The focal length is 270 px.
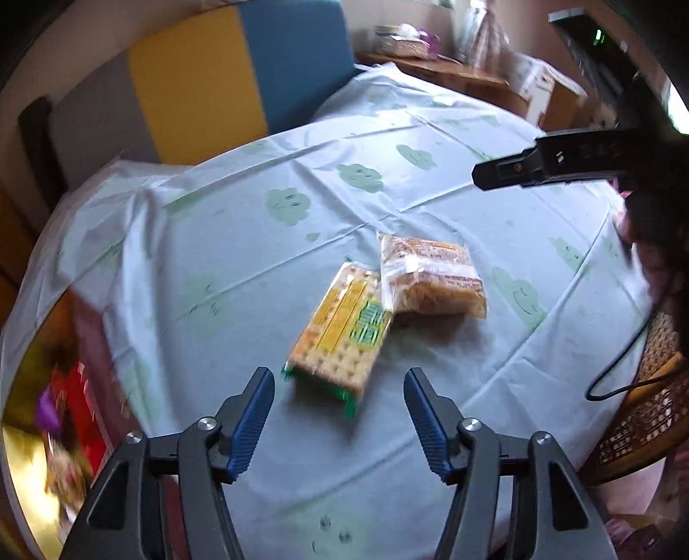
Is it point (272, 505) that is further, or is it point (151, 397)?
point (151, 397)

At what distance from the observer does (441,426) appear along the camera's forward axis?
0.074 m

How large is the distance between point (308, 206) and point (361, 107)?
641 mm

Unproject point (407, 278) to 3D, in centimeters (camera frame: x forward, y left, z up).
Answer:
(16.4, -4.4, 1.5)

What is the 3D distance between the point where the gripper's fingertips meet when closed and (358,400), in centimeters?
3.8

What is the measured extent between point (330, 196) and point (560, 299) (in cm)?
25.4

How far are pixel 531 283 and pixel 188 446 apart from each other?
0.871ft

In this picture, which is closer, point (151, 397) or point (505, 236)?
point (151, 397)

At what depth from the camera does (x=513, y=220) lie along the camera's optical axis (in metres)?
0.241

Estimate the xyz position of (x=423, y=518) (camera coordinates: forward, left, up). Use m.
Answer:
(0.112, -0.050, -0.129)

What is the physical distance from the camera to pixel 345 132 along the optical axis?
341 millimetres

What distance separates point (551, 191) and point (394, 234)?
0.986 ft

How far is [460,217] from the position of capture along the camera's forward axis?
0.242 meters

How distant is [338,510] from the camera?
0.388ft

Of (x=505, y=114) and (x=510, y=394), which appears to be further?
(x=505, y=114)

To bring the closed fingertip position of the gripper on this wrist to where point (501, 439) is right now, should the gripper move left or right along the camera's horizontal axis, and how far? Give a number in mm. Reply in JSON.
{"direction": "right", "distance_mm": 55}

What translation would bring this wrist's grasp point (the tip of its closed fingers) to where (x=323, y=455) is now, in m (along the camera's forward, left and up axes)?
(0.007, 0.008, -0.056)

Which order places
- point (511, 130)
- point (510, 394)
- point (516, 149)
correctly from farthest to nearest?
point (511, 130), point (516, 149), point (510, 394)

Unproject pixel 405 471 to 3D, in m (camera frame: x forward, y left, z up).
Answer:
(0.129, -0.039, -0.101)

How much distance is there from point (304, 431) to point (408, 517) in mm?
85

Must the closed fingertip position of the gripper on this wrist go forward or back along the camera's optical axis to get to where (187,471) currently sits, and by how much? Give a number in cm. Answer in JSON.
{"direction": "back", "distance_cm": 7.9}

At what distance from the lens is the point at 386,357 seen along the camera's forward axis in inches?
6.67

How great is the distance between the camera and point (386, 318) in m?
0.164

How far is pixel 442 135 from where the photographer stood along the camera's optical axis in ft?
1.125

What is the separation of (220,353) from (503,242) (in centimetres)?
27.0

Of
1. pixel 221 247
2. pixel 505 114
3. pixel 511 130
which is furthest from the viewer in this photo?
pixel 505 114

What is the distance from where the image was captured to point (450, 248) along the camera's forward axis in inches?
7.58
